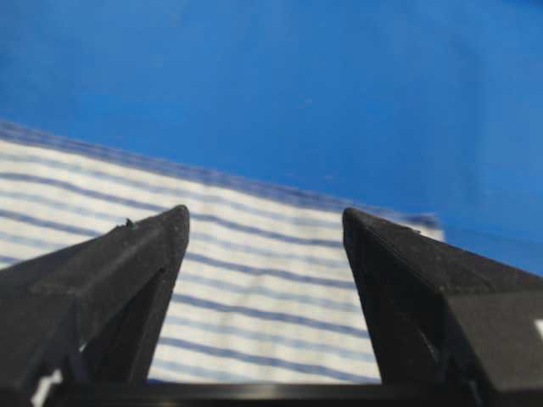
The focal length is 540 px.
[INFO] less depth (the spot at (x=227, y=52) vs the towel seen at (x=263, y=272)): The towel seen at (x=263, y=272).
